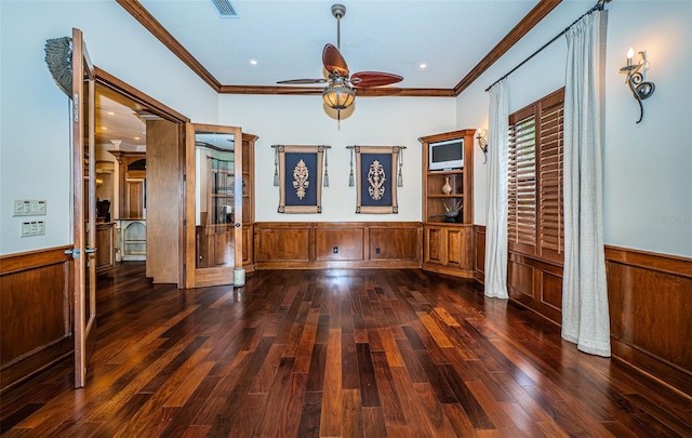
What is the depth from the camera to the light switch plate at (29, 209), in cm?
231.6
